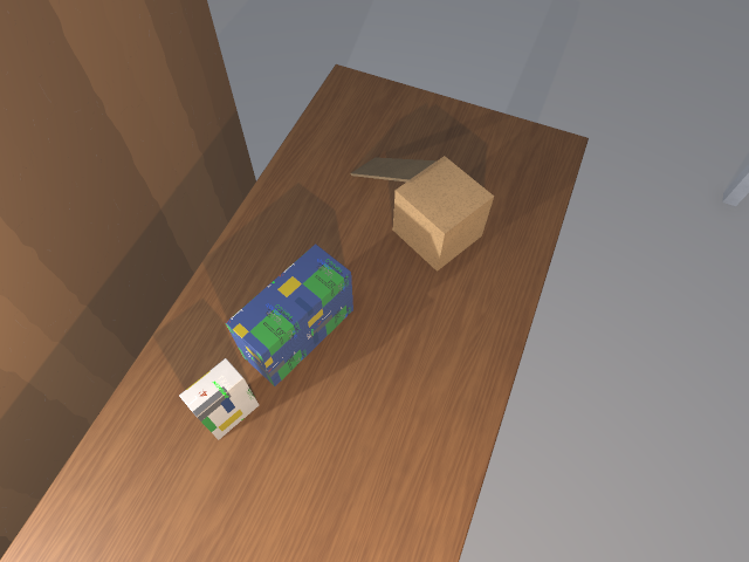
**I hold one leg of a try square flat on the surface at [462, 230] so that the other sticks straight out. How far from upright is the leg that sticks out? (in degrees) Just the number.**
90

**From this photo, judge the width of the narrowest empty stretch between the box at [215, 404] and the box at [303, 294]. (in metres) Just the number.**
0.03

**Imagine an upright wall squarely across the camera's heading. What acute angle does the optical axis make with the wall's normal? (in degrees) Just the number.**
60

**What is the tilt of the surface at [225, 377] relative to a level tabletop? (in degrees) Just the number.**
0

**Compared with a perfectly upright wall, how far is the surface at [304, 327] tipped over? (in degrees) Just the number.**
0

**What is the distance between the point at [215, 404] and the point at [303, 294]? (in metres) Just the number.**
0.18

